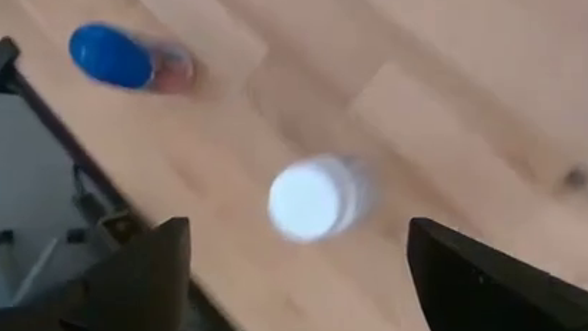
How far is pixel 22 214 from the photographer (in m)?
1.640

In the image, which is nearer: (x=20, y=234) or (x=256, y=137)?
(x=256, y=137)

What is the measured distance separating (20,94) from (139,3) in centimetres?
18.2

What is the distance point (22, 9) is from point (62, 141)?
0.151 m

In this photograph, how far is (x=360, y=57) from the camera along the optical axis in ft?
1.119

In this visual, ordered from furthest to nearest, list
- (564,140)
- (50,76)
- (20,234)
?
(20,234) → (50,76) → (564,140)

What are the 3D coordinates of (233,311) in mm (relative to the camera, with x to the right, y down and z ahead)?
(-52, 124, 395)

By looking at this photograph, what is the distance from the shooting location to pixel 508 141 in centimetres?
31.0

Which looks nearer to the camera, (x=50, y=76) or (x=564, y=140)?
(x=564, y=140)

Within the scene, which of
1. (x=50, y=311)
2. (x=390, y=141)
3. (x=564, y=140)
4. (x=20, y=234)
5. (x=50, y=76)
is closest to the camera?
(x=50, y=311)

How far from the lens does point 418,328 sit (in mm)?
339

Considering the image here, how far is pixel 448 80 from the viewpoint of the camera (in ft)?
1.052

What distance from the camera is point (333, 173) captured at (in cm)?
27.0

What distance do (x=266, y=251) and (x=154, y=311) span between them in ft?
0.995

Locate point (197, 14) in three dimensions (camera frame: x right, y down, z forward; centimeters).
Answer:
(-8.3, -12.8, 38.8)

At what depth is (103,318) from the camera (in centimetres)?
6.0

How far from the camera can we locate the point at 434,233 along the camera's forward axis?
99 mm

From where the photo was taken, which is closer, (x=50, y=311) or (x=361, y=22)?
(x=50, y=311)

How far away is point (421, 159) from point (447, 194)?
3.0 cm

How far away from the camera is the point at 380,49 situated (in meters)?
0.336

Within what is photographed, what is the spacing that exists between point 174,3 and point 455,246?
36.8 centimetres

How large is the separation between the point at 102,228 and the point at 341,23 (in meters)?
0.253

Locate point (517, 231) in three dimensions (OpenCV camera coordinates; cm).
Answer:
(14.4, 4.3, 31.2)
